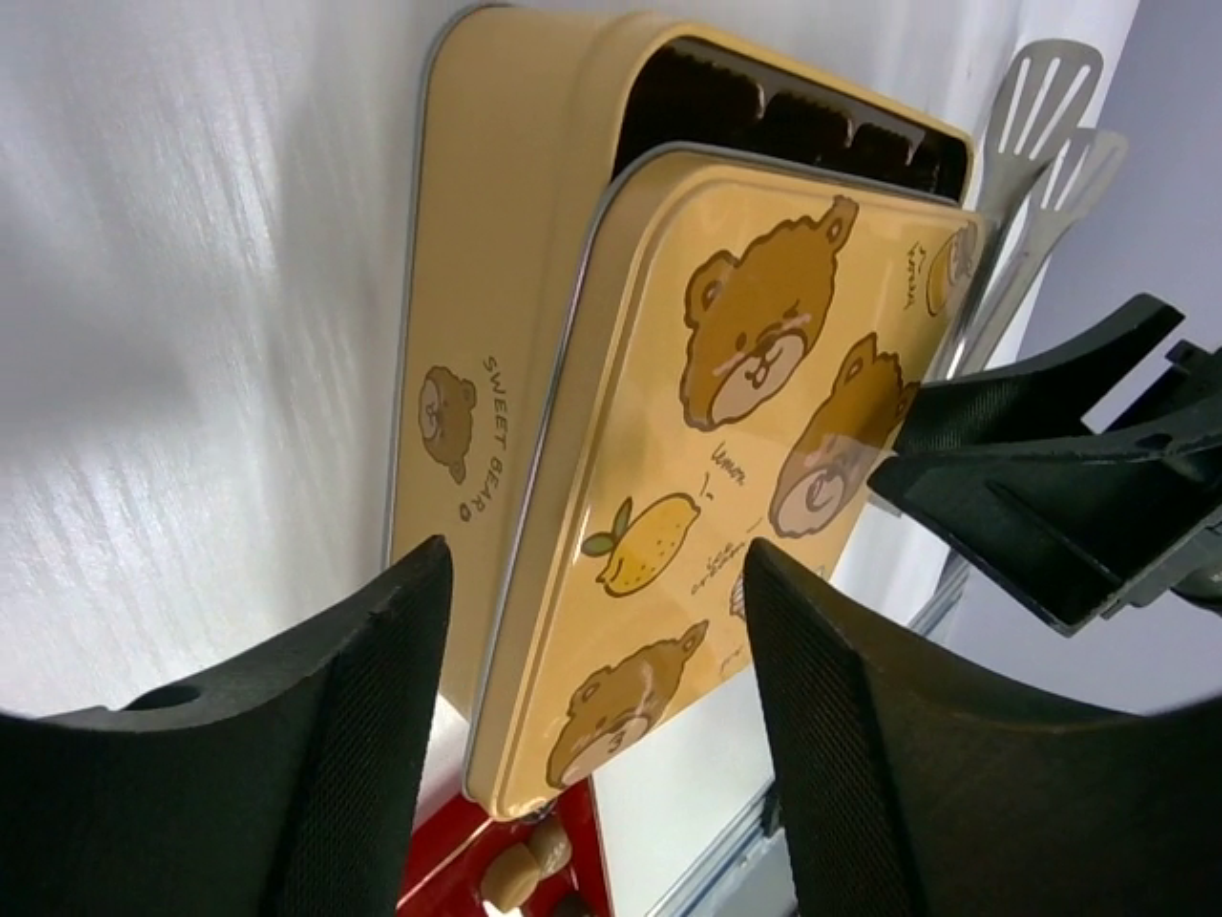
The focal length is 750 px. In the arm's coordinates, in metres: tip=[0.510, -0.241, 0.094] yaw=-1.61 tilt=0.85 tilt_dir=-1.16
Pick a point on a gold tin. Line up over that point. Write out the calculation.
Gold tin: pixel (673, 344)
Spot straight below the gripper: (538, 520)
Gap right in the picture ≈ 0.025 m
Gap up in the picture ≈ 0.037 m
Picture right, in the arm's axes = (cos(yaw), sin(yaw)) = (cos(-1.61), sin(-1.61)) = (-0.039, -0.999)
Picture up, in the arm's axes = (-sin(yaw), cos(yaw)) = (0.999, -0.039)
Move = gap right × picture right + gap up × picture up = 0.025 × (-0.039, -0.999) + 0.037 × (0.999, -0.039) = (0.036, -0.026) m
Goal = tip + move = (0.510, -0.241) + (0.036, -0.026) = (0.546, -0.267) m
Length of the move = √(0.036² + (-0.026)²) = 0.044 m
Lined up to begin with (within 0.02 m)? 0.044 ≥ 0.02, so no
